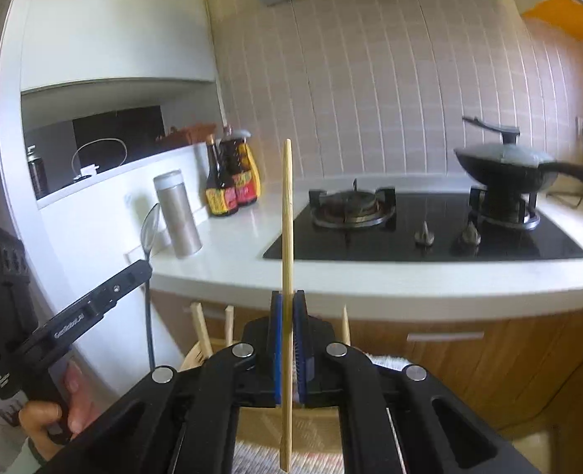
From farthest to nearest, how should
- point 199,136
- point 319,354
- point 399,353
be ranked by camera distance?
point 199,136
point 399,353
point 319,354

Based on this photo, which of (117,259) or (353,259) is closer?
(353,259)

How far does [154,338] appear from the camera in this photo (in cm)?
60.8

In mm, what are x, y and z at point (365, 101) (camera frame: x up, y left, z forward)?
(453, -248, 746)

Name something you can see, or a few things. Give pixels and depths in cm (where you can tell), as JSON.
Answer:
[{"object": "single bamboo chopstick", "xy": [286, 218]}, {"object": "white counter", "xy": [248, 238], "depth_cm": 61.8}]

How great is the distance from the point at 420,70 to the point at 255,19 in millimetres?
626

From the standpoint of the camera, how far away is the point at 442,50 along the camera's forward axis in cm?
56.2

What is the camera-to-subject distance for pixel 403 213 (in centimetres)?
59.1

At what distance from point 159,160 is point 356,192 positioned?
55.7 cm

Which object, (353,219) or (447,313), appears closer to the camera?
(447,313)

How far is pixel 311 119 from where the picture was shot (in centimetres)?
83.4

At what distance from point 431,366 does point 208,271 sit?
482 mm

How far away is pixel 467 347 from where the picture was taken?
1.134 feet

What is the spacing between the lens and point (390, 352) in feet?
1.314

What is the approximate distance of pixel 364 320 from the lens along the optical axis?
384 millimetres

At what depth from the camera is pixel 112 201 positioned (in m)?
0.505

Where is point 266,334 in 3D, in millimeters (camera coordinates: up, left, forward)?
(-37, 9, 92)

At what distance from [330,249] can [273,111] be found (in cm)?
62.6
